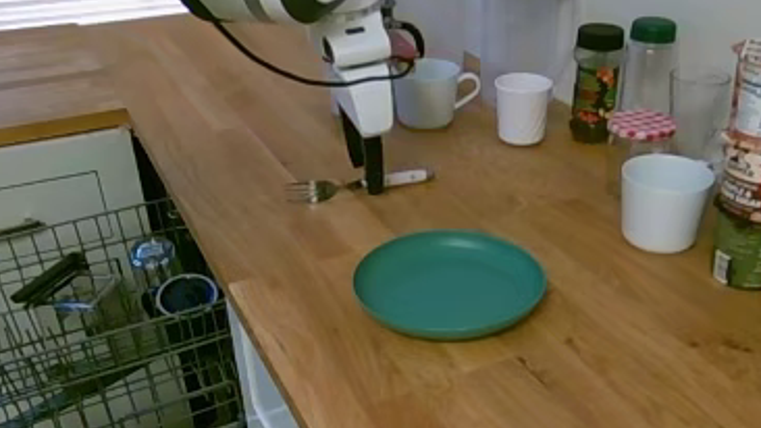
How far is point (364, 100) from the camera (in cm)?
87.5
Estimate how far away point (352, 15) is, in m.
0.878
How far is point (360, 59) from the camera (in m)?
0.861
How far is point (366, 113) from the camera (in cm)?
88.2
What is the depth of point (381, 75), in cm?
87.2
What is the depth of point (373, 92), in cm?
87.4
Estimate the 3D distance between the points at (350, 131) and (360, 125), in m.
0.152
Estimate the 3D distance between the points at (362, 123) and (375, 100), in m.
0.028
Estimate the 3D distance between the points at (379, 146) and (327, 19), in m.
0.153
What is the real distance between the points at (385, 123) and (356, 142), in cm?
16.0
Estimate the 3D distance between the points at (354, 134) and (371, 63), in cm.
17.3
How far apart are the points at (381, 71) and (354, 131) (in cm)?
17.4
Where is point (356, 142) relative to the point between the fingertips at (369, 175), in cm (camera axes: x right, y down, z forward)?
-1.7, -4.5, 1.4
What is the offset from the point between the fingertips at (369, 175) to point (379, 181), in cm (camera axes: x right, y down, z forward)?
1.7, 1.4, -4.6
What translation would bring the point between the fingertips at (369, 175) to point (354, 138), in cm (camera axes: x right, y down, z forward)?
-2.0, -5.0, 1.0
